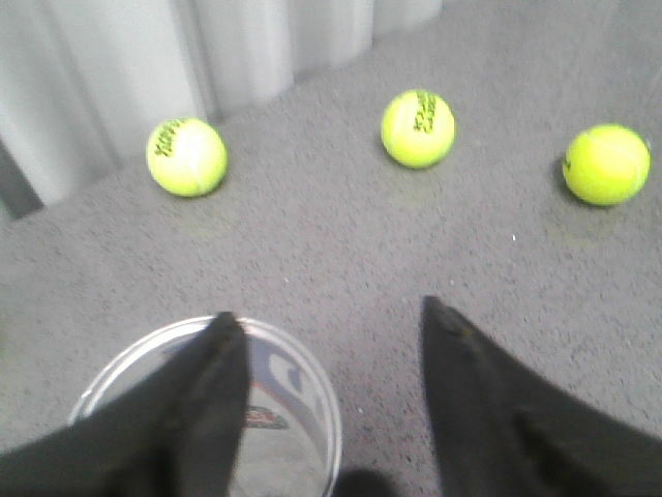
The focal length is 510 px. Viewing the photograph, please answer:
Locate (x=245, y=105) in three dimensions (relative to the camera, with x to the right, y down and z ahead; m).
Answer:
(-0.098, -0.136, 0.575)

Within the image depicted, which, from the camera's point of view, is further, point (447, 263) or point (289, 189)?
point (289, 189)

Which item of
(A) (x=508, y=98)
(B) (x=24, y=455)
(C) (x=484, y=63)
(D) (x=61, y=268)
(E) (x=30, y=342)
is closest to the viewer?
(B) (x=24, y=455)

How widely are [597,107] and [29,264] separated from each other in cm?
57.7

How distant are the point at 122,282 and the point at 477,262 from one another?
0.294 meters

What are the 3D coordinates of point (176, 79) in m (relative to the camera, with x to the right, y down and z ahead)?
(-0.148, -0.139, 0.486)

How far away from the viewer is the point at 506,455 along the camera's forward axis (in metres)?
0.077

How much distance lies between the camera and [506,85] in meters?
0.579

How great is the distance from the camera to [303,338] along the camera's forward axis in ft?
1.263

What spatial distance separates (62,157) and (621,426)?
490 mm

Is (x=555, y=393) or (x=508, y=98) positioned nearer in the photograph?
(x=555, y=393)

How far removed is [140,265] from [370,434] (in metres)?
0.233

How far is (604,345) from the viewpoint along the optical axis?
0.378m

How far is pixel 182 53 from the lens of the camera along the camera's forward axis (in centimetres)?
47.0

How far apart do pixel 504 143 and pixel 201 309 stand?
1.102 ft

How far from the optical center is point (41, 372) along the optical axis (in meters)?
0.371

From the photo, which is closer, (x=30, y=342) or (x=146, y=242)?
(x=30, y=342)

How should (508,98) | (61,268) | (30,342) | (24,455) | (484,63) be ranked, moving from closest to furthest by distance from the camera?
(24,455) < (30,342) < (61,268) < (508,98) < (484,63)

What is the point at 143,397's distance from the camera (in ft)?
0.263

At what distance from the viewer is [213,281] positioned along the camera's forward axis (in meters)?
0.418

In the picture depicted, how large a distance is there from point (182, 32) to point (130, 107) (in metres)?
0.090

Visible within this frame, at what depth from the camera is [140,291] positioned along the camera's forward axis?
0.413 meters

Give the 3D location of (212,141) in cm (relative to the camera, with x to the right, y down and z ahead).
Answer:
(-10.4, -7.3, 44.1)
